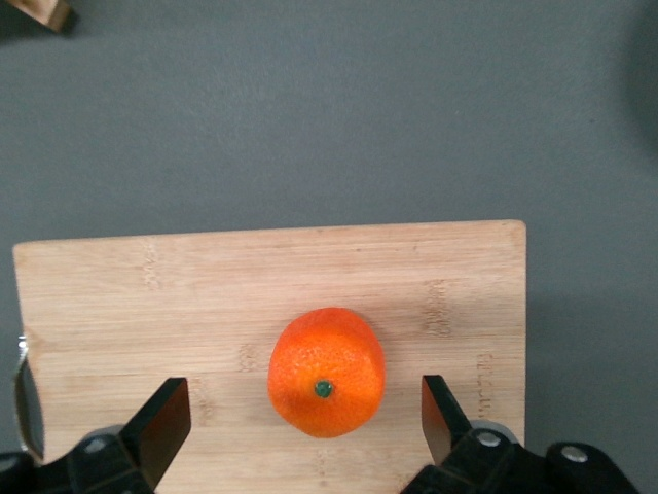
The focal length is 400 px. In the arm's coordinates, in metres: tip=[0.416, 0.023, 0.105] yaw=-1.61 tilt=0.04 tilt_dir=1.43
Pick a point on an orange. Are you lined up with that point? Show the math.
Orange: pixel (327, 367)
Spot straight below the gripper: (315, 366)
Offset right in the picture ≈ 0.006 m
Offset up in the picture ≈ -0.001 m
Picture right, in the arm's axes = (cos(yaw), sin(yaw)) = (cos(-1.61), sin(-1.61)) = (-0.039, -0.999)
Picture up, in the arm's axes = (-sin(yaw), cos(yaw)) = (0.999, -0.039)
Move = offset right * picture right + offset up * picture up = 0.006 * (-0.039, -0.999) + (-0.001) * (0.999, -0.039) = (-0.001, -0.006) m
New position = tip + move = (0.416, 0.023) + (-0.001, -0.006) = (0.415, 0.017) m
Distance to move = sqrt((-0.001)^2 + (-0.006)^2) = 0.006 m
Lined up (within 0.02 m)? 0.006 < 0.02, so yes
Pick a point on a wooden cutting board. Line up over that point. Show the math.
Wooden cutting board: pixel (126, 313)
Spot straight below the gripper: (315, 366)
Offset right in the picture ≈ -0.129 m
Offset up in the picture ≈ 0.016 m
Picture right, in the arm's axes = (cos(yaw), sin(yaw)) = (cos(-1.61), sin(-1.61)) = (-0.039, -0.999)
Picture up, in the arm's axes = (-sin(yaw), cos(yaw)) = (0.999, -0.039)
Move = offset right * picture right + offset up * picture up = -0.129 * (-0.039, -0.999) + 0.016 * (0.999, -0.039) = (0.021, 0.128) m
New position = tip + move = (0.416, 0.023) + (0.021, 0.128) = (0.437, 0.151) m
Distance to move = sqrt(0.021^2 + 0.128^2) = 0.130 m
Already lined up (within 0.02 m)? 0.130 >= 0.02, so no
